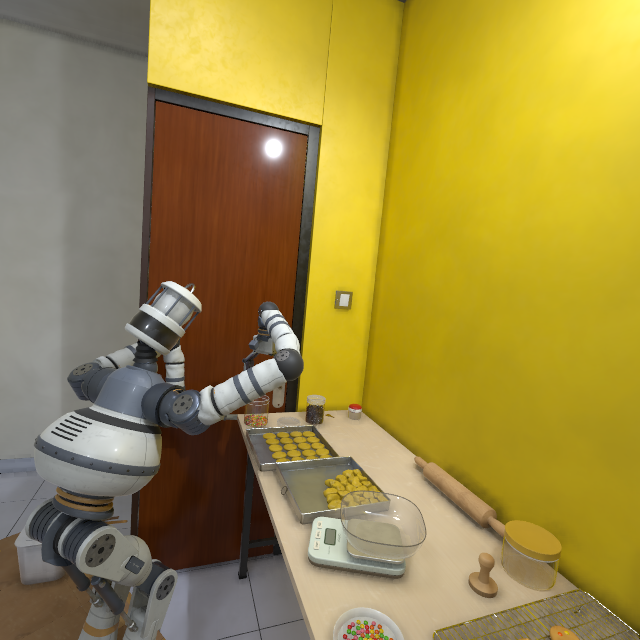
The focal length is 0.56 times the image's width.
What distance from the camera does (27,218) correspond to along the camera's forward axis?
2.190 m

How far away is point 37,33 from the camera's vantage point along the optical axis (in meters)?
2.095

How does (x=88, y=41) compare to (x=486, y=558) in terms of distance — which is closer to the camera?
(x=486, y=558)

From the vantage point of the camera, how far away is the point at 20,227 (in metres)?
2.184

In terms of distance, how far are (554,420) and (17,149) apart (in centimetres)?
290.2

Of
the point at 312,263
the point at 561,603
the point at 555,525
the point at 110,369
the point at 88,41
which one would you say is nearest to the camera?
the point at 561,603

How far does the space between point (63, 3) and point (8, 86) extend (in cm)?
57.9

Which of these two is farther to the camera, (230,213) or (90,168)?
(90,168)

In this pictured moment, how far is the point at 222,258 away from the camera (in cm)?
157.2

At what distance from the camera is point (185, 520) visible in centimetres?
166.5

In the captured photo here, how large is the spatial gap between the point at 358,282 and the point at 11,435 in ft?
7.738

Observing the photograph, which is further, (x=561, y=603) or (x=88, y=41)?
(x=88, y=41)

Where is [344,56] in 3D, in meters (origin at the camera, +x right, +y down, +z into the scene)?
(0.106, -1.145, 1.604)

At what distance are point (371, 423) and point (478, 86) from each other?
135.3 cm

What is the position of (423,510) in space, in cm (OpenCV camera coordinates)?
(29.6, 54.4, 105.4)

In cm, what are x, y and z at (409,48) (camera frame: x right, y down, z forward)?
(39.0, -118.3, 160.7)

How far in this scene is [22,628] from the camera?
136.3 centimetres

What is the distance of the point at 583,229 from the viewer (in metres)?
0.860

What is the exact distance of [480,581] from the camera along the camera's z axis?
2.590 ft

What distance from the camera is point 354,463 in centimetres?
124.7

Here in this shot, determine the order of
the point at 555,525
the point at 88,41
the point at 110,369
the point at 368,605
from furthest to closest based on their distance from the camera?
the point at 88,41 → the point at 110,369 → the point at 555,525 → the point at 368,605

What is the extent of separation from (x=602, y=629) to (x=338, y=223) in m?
1.504

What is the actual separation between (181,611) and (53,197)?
2.299m
